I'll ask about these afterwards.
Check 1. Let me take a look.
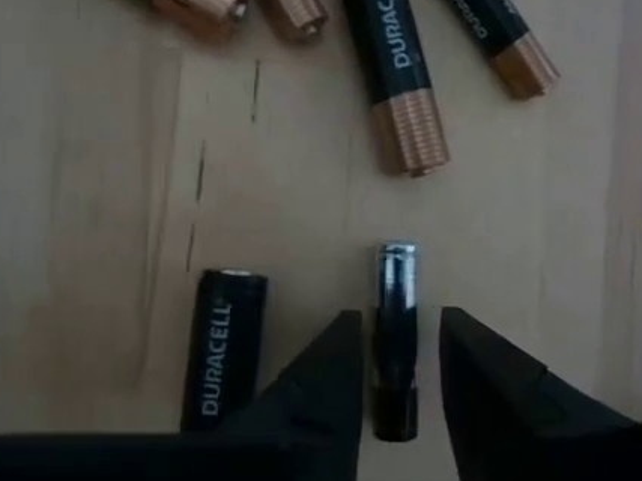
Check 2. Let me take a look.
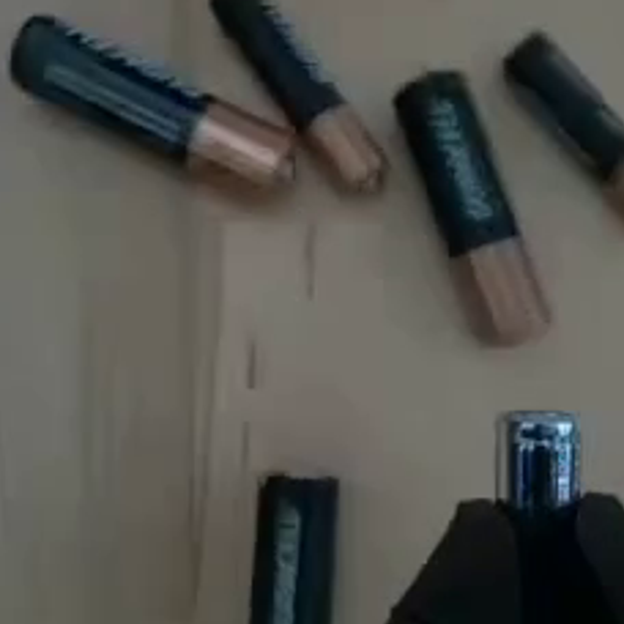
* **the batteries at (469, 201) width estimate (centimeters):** 1.3
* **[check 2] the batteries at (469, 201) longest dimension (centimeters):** 5.0
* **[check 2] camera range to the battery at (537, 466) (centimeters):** 9.9
